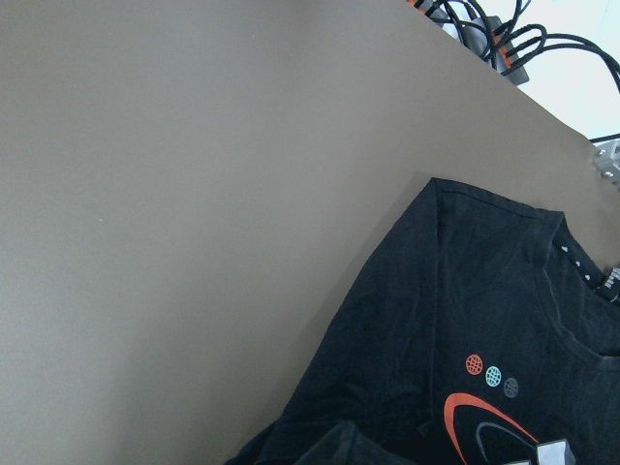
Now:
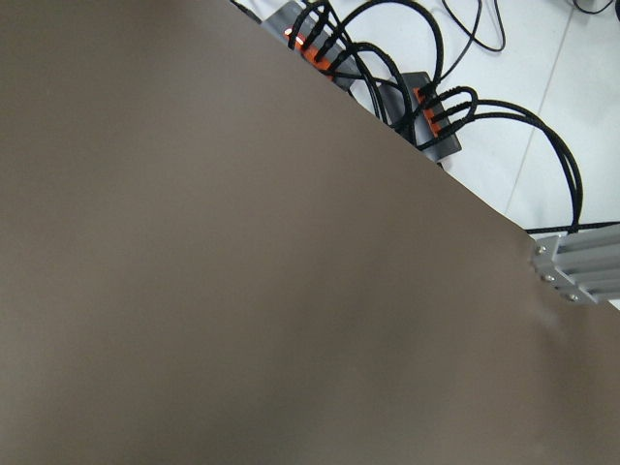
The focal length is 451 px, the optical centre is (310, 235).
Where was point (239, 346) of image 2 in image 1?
[385, 211]
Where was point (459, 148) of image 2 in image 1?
[527, 79]
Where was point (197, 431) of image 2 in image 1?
[363, 263]
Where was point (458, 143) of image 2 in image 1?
[526, 75]
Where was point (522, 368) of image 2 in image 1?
[587, 243]
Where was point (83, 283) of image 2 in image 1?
[287, 164]
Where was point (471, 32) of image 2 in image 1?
out of view
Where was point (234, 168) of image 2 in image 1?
[371, 88]
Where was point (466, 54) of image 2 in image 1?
[529, 1]
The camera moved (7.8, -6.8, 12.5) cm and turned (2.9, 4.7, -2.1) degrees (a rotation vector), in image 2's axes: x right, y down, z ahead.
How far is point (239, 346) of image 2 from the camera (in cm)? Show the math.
Same point in image 1: (385, 211)
Lens distortion: small
With the camera's turn undone = (385, 211) rotated by (-2.9, -4.7, 2.1) degrees = (348, 236)
Shift in y = 236 - 346 = -110 px
Pixels from centre = 236 - 235 = 1 px
Depth = (focal length · move down - pixels from centre · move ahead) / shift = (451 · (-6.8) - 1 · 12.5) / (-110) = (-3066.8 - 12.5) / (-110) = -3079.3 / (-110) = 28.0 cm
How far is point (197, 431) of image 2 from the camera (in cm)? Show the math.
Same point in image 1: (363, 263)
Lens distortion: small
With the camera's turn undone = (363, 263) rotated by (-2.9, -4.7, 2.1) degrees = (324, 287)
Shift in y = 287 - 431 = -144 px
Pixels from centre = 287 - 235 = 52 px
Depth = (focal length · move down - pixels from centre · move ahead) / shift = (451 · (-6.8) - 52 · 12.5) / (-144) = (-3066.8 - 650) / (-144) = -3716.8 / (-144) = 25.8 cm
